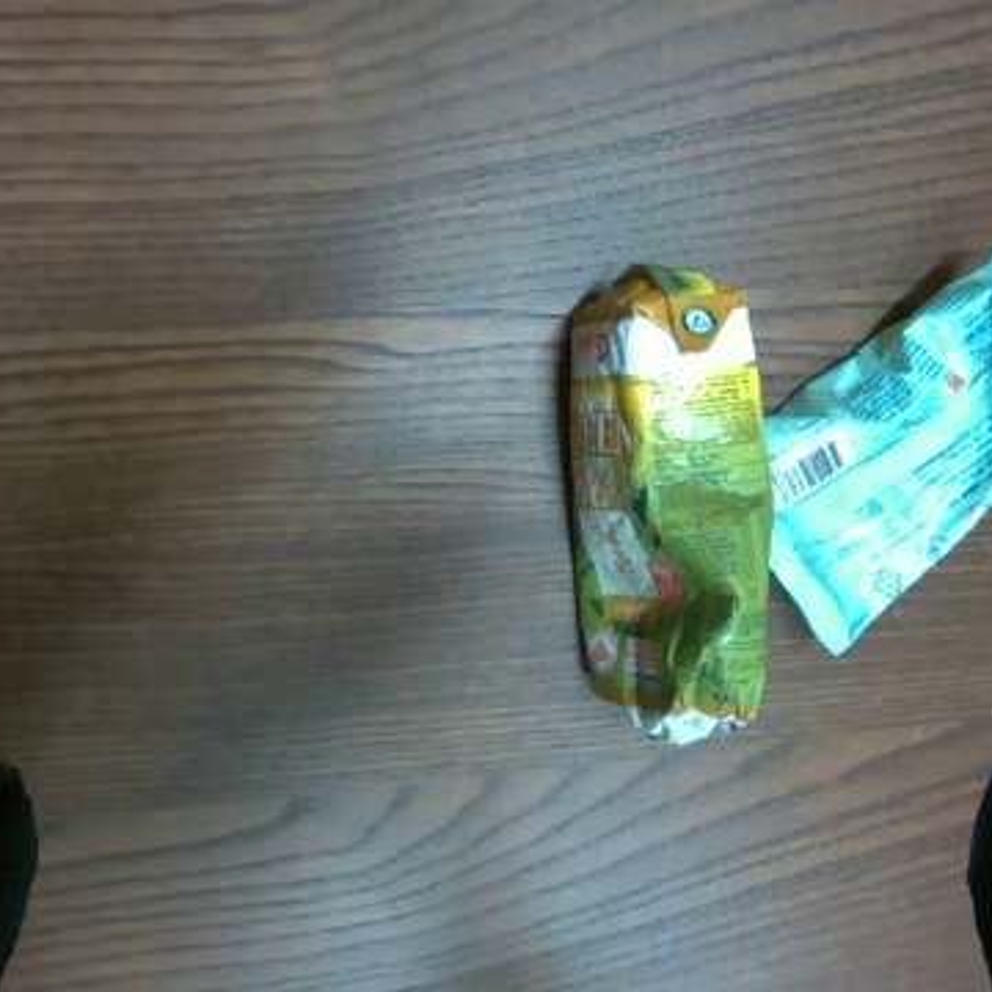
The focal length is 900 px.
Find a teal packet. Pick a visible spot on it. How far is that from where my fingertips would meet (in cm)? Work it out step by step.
Where the fingertips would meet: pixel (480, 815), depth ≈ 9.5 cm
Teal packet: pixel (954, 417), depth ≈ 29.5 cm
Forward = object depth - fingertip depth = 29.5 - 9.5 = 20.0 cm
Right of the fingertips ≈ 15.5 cm
Down from the fingertips ≈ -6.1 cm
Total distance = √(forward² + right² + down²) = √(20.0² + 15.5² + (-6.1)²) = 26.0 cm
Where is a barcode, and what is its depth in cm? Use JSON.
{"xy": [819, 467], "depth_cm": 29.4}
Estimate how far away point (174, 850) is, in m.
0.31
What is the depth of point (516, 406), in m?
0.30
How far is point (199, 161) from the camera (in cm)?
27.9
